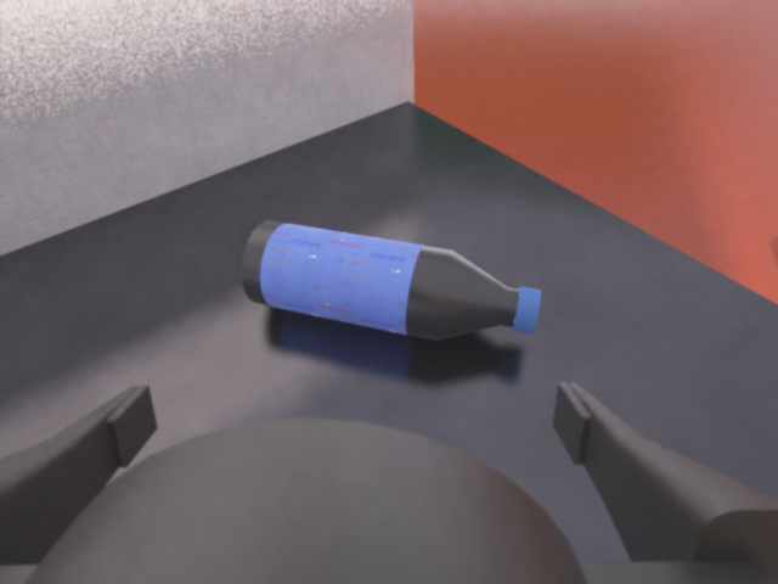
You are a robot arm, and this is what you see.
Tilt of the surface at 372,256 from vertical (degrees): 81
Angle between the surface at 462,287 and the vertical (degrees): 55
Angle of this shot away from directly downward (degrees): 43
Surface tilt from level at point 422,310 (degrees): 65
